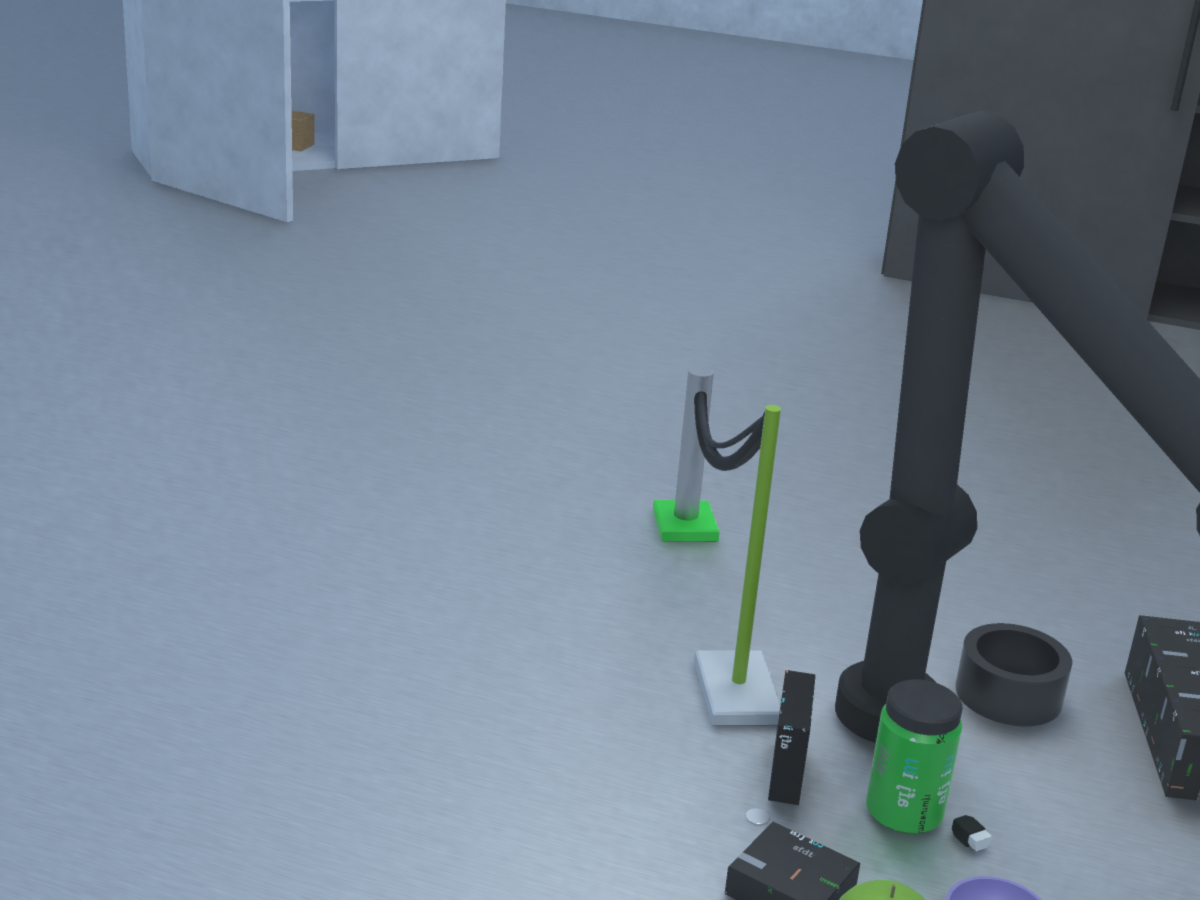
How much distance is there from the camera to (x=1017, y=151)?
49.69 inches

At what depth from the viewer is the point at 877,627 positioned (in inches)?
56.11

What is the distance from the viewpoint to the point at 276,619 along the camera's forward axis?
1.559 meters

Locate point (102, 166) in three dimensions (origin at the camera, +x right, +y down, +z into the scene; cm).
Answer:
(-85.6, -48.8, 279.5)

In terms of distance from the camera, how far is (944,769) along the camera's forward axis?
1.306m

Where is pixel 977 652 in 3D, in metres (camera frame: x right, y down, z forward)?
(0.349, 0.187, 1.502)

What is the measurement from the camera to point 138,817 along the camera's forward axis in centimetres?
128.9

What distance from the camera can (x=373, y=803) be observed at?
1324 mm

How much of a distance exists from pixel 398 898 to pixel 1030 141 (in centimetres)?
161.9

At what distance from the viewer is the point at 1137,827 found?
1.363 metres

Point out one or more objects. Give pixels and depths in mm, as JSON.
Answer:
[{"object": "box", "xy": [792, 737], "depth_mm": 1330}]

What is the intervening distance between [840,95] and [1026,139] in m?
1.272

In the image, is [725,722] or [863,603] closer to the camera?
[725,722]

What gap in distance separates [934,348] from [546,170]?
1744 mm

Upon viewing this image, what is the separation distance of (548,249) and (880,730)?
1.396 metres

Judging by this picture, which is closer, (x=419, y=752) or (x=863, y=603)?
(x=419, y=752)

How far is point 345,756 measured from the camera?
1377mm

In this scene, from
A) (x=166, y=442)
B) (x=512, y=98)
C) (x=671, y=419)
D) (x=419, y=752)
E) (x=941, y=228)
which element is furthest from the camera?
(x=512, y=98)
